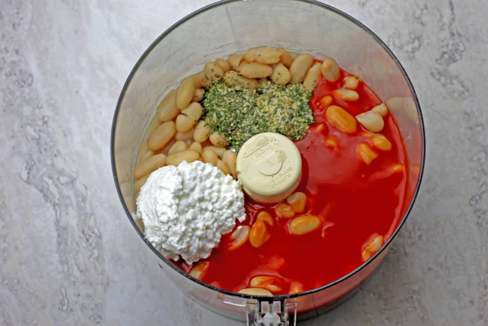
In real life, the white bean located at [182, 157] is about 2.1 centimetres long.
The width across the cottage cheese works out to 6.1 centimetres.
Looking through the camera, the cottage cheese is about 53.9 centimetres away.
The red liquid located at [330, 200] lies at a distance from the green pesto mixture located at [258, 111] of about 7.3 centimetres.
Physically, the green pesto mixture is about 6.8 centimetres in length.
A ruler laid along the pile of white bean located at [188, 111] would read about 13.4 centimetres.
